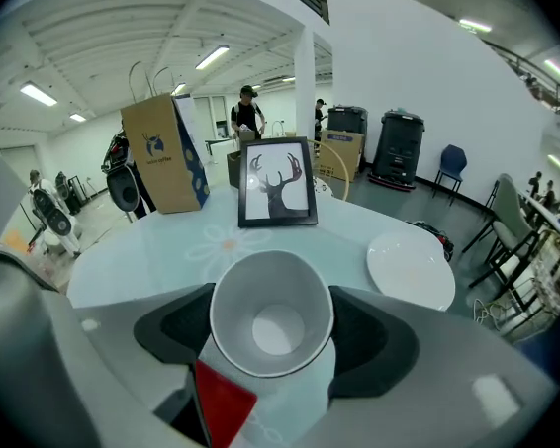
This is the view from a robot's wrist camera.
[request] What is the distance between the surface at (396,142) and the surface at (363,180), measured point to point?
[reply] about 699mm
[request] Is the surface at (363,180) nearer to the point the photo was taken from than the surface at (396,142)?
[reply] no
[request] What distance is there between the surface at (222,267) and the surface at (365,264)?
[reply] about 213mm
